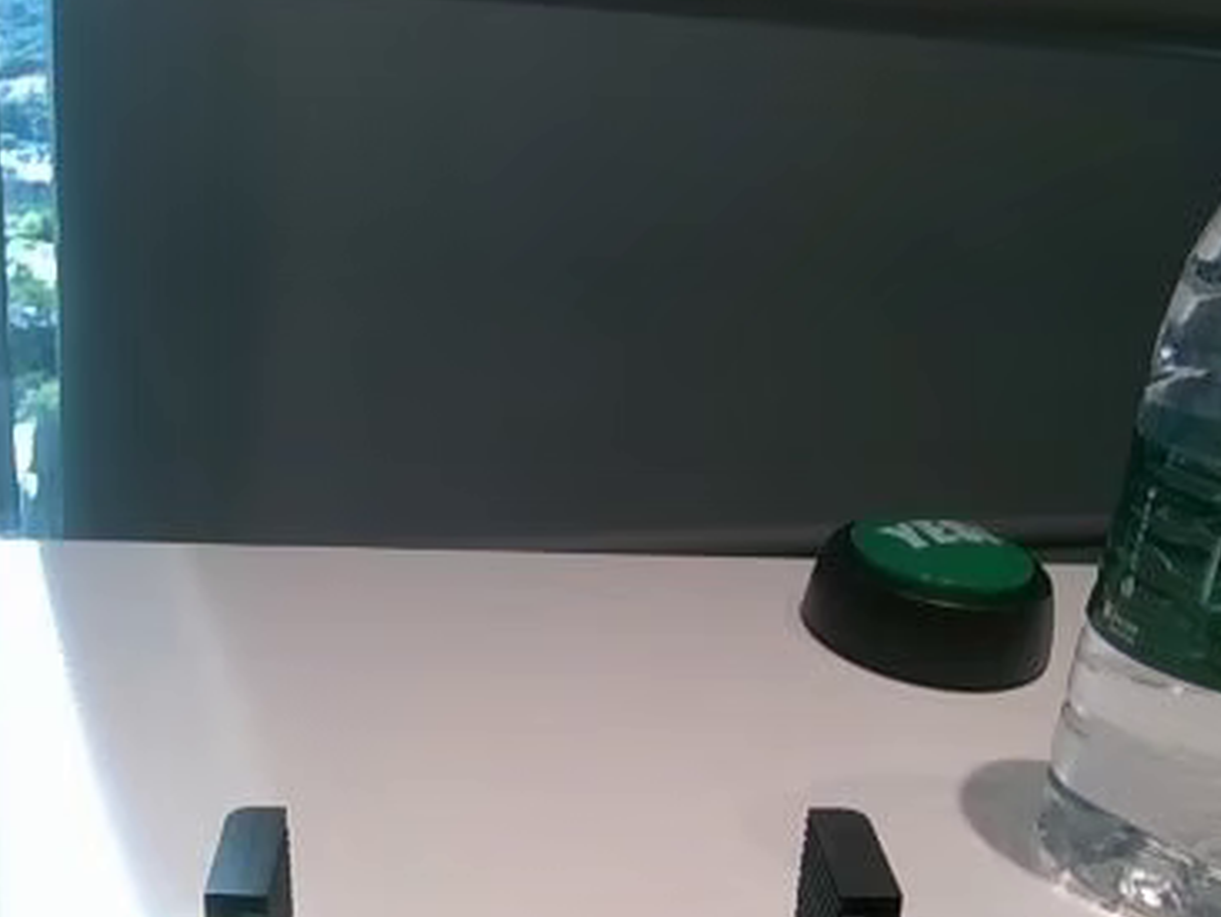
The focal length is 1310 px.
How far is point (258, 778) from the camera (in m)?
0.363
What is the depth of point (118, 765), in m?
0.365
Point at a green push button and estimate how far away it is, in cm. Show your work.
Pixel: (932, 598)
Edge pixels: (802, 606), (1052, 606)
Apparent span = 1052 - 802 = 250 px
Physical span ≈ 8.4 cm
Depth = focal length * physical span / apparent span = 1310 * 8.4 / 250 = 44.0 cm
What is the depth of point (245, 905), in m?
0.154
